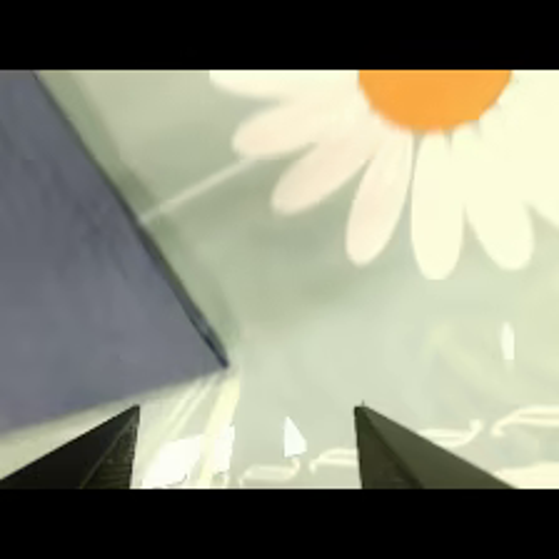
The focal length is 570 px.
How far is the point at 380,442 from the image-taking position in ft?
0.552

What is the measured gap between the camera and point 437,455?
0.151m

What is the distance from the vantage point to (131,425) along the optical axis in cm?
18.1

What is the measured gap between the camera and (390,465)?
0.162 m

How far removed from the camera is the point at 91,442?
0.160m

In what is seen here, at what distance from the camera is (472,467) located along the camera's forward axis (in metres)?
0.144

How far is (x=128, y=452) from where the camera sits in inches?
7.19

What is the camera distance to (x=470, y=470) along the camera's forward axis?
14.2 cm
